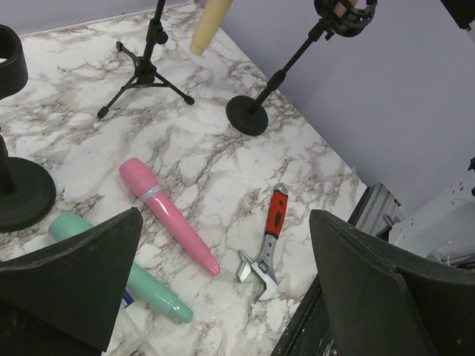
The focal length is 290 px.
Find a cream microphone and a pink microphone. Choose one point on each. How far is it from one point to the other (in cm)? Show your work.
Cream microphone: pixel (215, 11), depth ≈ 44.2 cm
Pink microphone: pixel (141, 181), depth ≈ 46.0 cm
Offset in the image plane ≈ 28.7 cm
Depth offset = 46.0 − 44.2 = 1.8 cm
Total distance = √(offset in the image plane² + depth offset²) = √(28.7² + 1.8²) = 28.8 cm
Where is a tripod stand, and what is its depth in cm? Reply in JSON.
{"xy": [145, 73], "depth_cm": 53.8}
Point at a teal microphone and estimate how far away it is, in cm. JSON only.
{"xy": [68, 225], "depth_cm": 38.4}
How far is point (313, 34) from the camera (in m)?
0.508
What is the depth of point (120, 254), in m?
0.123
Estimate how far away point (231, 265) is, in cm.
51.7
